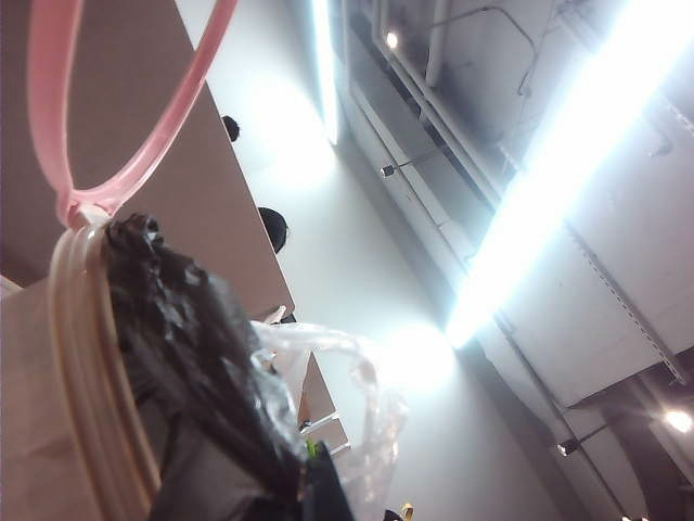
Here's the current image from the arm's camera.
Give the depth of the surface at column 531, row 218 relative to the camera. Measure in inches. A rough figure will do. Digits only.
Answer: 127
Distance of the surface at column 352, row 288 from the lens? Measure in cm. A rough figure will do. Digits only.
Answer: 511
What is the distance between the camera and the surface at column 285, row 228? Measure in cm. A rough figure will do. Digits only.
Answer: 214
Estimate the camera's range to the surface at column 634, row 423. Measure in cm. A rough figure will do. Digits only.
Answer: 368
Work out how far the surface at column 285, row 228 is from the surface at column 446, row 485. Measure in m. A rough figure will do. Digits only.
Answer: 3.25
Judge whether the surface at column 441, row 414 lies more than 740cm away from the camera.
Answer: No.
